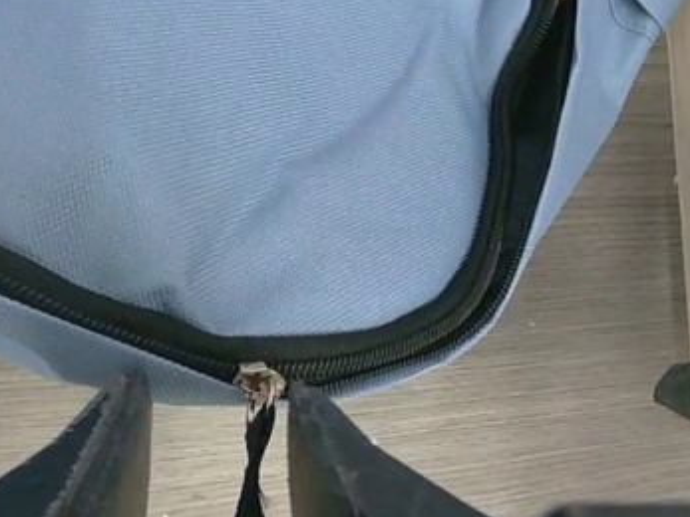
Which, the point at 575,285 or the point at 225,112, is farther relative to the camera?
the point at 575,285

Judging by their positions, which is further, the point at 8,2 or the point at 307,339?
the point at 307,339

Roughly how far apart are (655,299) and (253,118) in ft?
0.75

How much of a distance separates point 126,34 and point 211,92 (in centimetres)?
2.2

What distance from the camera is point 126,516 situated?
101mm

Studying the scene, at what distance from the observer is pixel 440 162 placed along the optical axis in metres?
0.21

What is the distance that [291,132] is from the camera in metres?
0.18

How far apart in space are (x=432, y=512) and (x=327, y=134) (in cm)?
12.2

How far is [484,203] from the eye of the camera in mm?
220

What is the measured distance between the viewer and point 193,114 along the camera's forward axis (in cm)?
16.7

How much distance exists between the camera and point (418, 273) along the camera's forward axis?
19.5 cm

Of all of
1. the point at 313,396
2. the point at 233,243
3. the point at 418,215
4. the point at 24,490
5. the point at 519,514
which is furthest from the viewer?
the point at 519,514

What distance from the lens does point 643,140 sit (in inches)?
13.35

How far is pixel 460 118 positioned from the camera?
0.22 m

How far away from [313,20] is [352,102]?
22 mm

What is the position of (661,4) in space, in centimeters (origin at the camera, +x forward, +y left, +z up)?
(30.1, -11.1, 9.0)

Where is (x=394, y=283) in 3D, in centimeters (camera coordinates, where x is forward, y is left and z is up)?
(18.8, -1.1, -0.6)

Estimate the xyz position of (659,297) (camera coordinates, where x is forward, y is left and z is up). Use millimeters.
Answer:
(346, -130, -17)

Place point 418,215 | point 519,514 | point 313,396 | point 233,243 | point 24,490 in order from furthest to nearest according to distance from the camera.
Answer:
point 519,514 > point 418,215 > point 233,243 > point 313,396 > point 24,490

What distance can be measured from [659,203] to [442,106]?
6.42 inches

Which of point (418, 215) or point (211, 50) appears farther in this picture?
point (418, 215)

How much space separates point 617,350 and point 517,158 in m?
0.14

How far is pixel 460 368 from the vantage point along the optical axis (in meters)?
0.30
